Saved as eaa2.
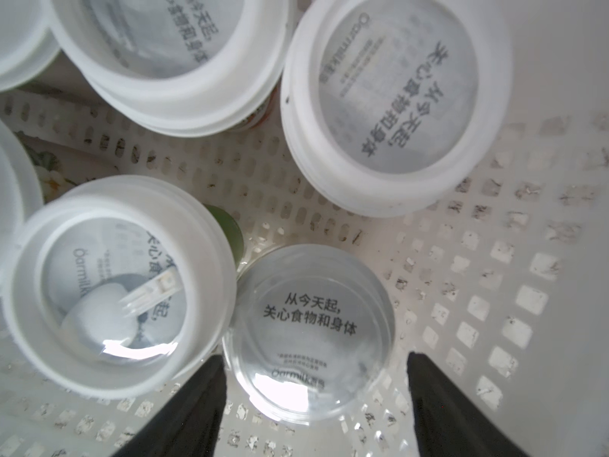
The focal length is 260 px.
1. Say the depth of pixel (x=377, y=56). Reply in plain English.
The z-distance from the camera to pixel (x=377, y=56) is 7.0 cm.
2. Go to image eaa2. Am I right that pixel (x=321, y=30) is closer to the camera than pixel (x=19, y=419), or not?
yes
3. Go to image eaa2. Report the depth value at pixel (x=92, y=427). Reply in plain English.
The depth at pixel (x=92, y=427) is 13.2 cm.
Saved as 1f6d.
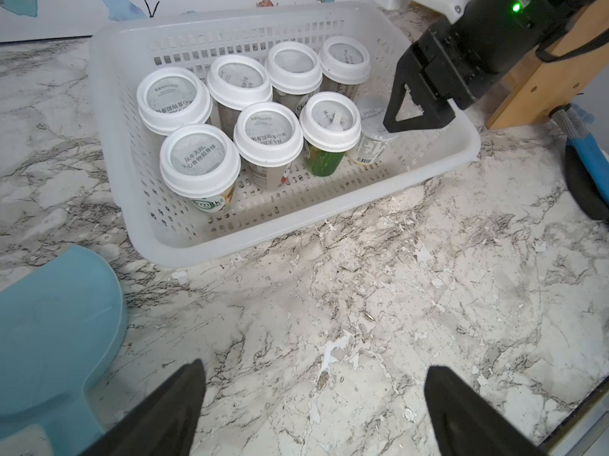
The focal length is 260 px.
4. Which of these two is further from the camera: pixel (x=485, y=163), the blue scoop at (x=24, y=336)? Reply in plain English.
Of pixel (x=485, y=163) and the blue scoop at (x=24, y=336), the one with the larger depth is pixel (x=485, y=163).
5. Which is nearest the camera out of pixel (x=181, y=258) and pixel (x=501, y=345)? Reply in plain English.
Looking at pixel (x=181, y=258) and pixel (x=501, y=345), what sits nearer the lens is pixel (x=181, y=258).
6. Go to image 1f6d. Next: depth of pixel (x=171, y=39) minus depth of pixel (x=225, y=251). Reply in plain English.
The distance from the camera to pixel (x=171, y=39) minus the distance to pixel (x=225, y=251) comes out to 10.1 cm.
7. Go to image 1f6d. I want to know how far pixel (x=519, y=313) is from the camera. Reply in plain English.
Looking through the camera, pixel (x=519, y=313) is about 31.2 cm away.
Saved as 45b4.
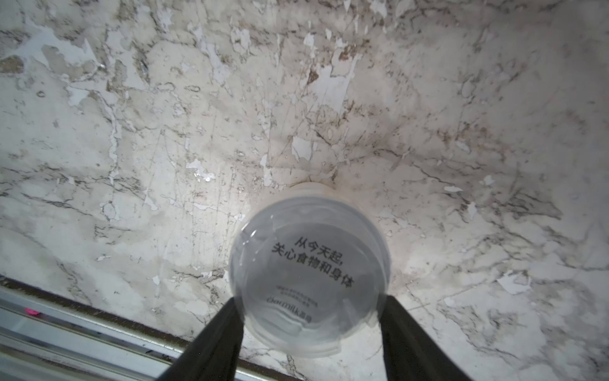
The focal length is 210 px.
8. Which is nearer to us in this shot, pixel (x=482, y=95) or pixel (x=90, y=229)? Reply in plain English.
Comparing pixel (x=482, y=95) with pixel (x=90, y=229), the nearer to the camera is pixel (x=482, y=95).
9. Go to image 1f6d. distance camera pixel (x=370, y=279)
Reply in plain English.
Pixel (x=370, y=279) appears at a camera distance of 30.6 cm.
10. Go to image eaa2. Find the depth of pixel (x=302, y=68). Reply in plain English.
Pixel (x=302, y=68) is at a depth of 6.7 cm.
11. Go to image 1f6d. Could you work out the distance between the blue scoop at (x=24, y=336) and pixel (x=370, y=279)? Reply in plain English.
Going straight from the blue scoop at (x=24, y=336) to pixel (x=370, y=279) covers 34.2 cm.
